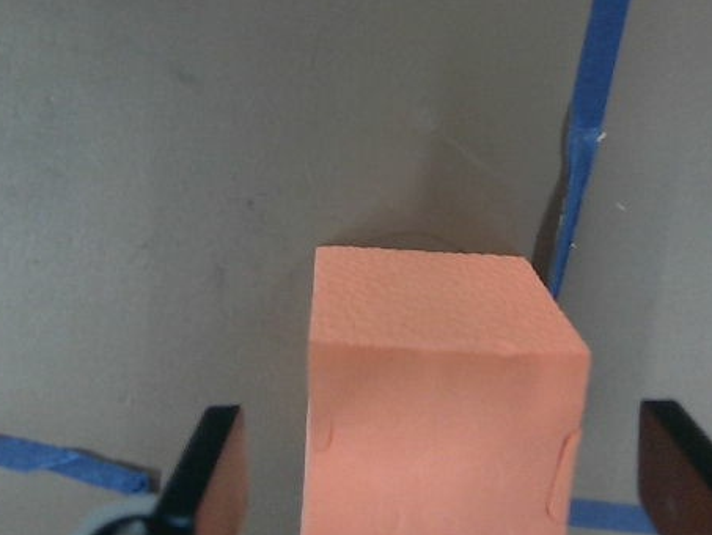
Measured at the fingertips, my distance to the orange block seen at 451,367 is 0.020 meters.
